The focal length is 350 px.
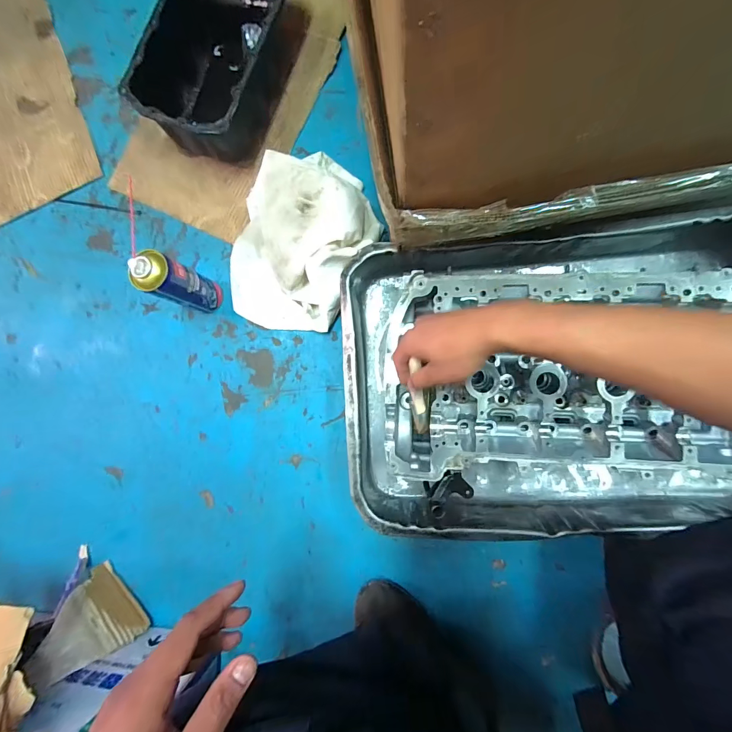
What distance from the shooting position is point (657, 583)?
0.889 feet

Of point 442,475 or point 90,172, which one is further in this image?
point 90,172

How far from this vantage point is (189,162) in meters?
0.71

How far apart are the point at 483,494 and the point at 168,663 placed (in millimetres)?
490

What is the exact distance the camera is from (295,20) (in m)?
0.66

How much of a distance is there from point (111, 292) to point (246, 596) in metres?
0.64

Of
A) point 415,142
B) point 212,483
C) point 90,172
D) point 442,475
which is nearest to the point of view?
point 415,142

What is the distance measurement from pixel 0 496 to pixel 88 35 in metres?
0.98

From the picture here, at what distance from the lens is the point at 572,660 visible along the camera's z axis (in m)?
0.56

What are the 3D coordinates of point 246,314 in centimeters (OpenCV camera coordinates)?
(-22.4, -9.6, 65.8)

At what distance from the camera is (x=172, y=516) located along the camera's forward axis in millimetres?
679

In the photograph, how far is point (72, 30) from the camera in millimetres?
733

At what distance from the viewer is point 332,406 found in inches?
25.00

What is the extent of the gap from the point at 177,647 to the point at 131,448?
0.57 metres

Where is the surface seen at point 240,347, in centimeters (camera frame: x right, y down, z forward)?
(-23.6, -3.5, 66.2)

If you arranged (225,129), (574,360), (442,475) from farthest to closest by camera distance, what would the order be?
(225,129), (442,475), (574,360)

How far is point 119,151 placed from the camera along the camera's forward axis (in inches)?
28.30

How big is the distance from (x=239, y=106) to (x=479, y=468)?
73.1 centimetres

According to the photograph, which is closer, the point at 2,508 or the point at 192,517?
the point at 192,517

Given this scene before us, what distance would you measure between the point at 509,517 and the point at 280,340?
48.3 cm

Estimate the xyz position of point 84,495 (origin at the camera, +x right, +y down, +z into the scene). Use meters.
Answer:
(-0.558, 0.258, 0.700)

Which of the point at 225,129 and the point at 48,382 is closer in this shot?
the point at 225,129

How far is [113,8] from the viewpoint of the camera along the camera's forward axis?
0.70 meters
